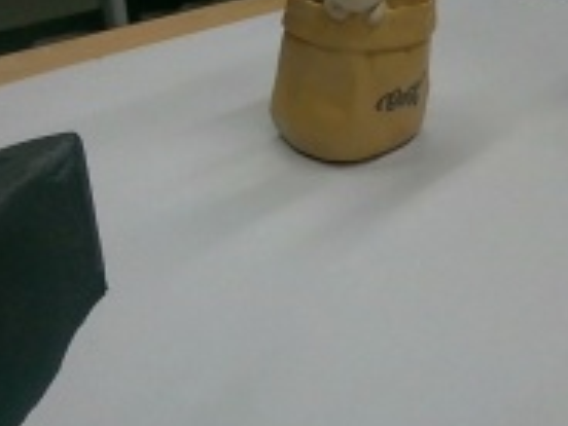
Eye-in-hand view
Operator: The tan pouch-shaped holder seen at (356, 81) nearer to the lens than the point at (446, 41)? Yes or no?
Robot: Yes.
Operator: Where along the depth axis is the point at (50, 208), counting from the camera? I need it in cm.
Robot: That's 7.4cm.
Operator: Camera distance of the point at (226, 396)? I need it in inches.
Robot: 8.6in.
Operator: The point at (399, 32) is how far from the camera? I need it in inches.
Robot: Close to 12.1in.
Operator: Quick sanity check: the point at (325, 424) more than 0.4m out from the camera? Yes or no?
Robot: No.
